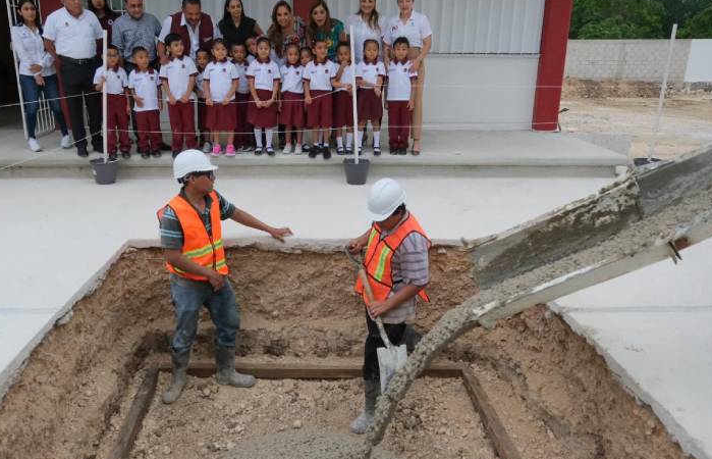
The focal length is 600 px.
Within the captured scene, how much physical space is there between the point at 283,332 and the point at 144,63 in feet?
11.1

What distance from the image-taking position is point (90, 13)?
6.42 meters

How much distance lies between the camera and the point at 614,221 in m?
3.72

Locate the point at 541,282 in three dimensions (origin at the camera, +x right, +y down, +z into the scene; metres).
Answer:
(0.91, 0.26, 2.95)

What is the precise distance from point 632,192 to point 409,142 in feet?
13.5

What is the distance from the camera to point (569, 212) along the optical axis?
3725mm

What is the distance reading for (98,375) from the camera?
413 centimetres

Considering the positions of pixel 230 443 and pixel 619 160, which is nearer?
pixel 230 443

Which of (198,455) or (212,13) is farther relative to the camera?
(212,13)

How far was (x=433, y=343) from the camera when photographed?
3181 mm

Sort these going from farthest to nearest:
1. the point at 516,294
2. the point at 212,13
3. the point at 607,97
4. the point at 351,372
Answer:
the point at 607,97 > the point at 212,13 > the point at 351,372 > the point at 516,294

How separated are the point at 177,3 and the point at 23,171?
297 centimetres

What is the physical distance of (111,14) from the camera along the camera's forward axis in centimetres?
687

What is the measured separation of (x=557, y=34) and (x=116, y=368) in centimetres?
709

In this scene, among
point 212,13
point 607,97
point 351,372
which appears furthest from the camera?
point 607,97

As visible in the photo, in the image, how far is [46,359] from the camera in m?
3.52

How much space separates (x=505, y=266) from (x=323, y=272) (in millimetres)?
1542

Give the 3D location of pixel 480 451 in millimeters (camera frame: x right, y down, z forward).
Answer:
(821, 1465, 3992)

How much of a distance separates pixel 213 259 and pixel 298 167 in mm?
2859

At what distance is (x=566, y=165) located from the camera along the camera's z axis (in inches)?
273

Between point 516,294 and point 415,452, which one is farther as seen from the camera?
point 415,452

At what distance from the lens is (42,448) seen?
11.0ft

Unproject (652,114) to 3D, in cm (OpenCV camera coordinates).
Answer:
(922, -356, 1877)
